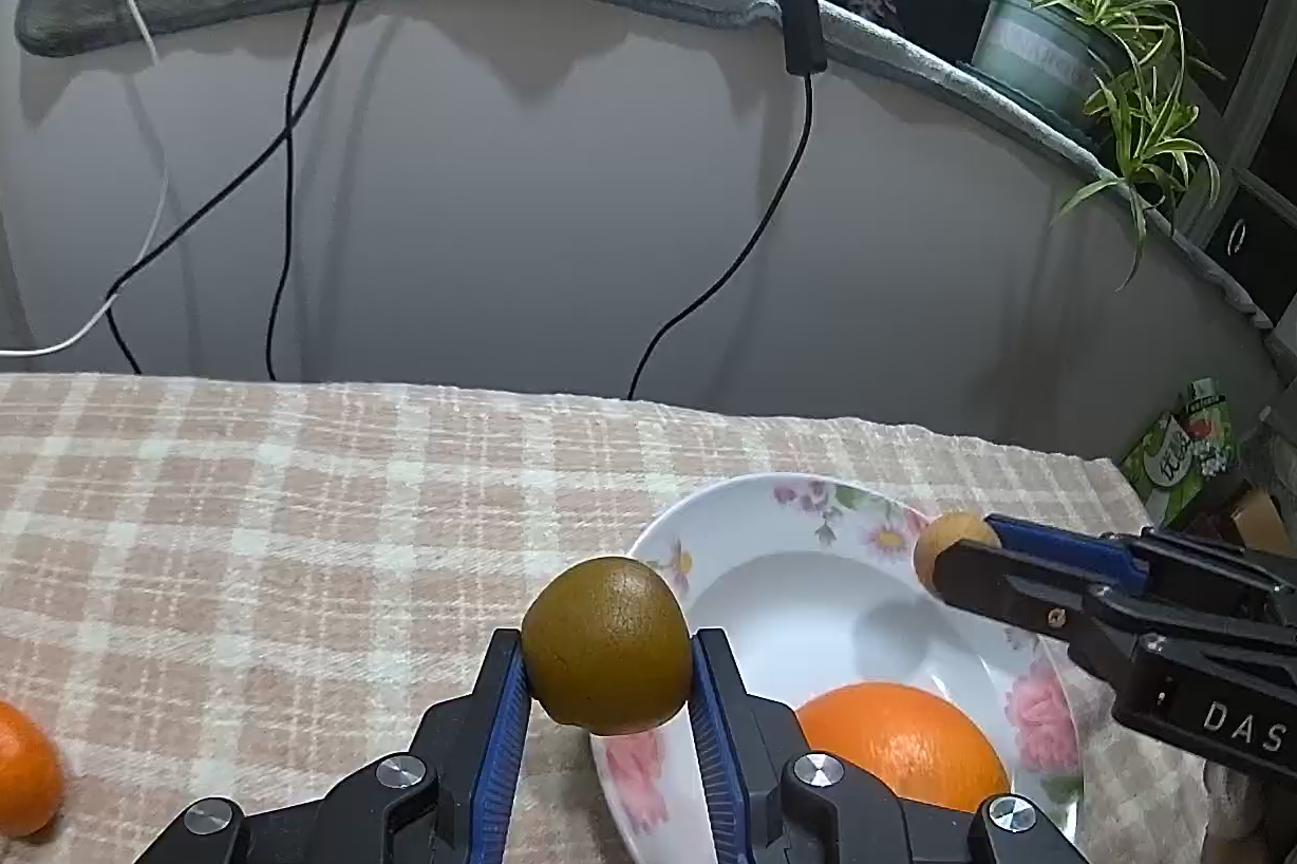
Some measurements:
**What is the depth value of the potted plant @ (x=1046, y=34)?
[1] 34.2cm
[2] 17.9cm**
[1]

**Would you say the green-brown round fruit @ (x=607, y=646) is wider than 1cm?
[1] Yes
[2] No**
[1]

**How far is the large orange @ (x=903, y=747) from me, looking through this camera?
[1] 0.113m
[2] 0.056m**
[1]

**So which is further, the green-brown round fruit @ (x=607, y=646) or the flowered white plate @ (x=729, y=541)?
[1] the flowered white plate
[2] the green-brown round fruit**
[1]

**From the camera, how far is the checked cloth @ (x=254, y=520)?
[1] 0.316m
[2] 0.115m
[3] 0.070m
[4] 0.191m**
[4]

